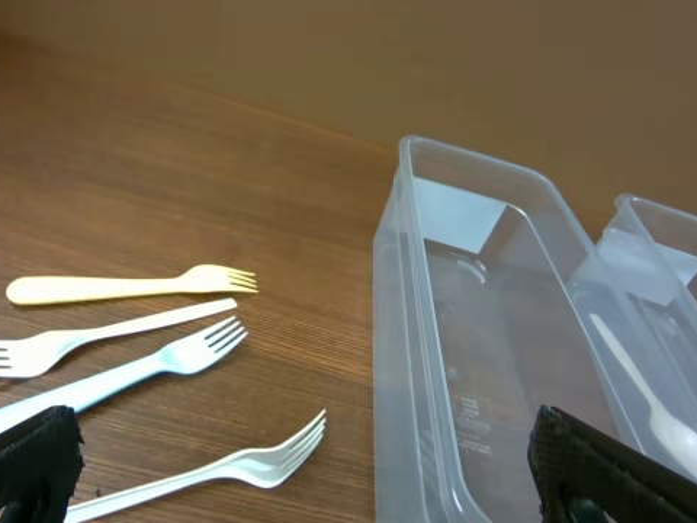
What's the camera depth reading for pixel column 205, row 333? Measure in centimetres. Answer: Around 29.5 centimetres
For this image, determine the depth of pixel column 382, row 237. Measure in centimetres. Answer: Around 41.3 centimetres
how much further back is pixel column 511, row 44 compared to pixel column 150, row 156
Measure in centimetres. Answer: Around 9.2 centimetres
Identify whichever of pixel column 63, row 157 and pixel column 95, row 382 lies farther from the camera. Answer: Pixel column 63, row 157
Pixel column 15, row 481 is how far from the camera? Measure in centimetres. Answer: Around 7.0 centimetres
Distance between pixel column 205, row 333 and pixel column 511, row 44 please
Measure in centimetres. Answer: Around 45.9 centimetres
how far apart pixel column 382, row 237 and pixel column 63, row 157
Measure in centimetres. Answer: Around 29.4 centimetres
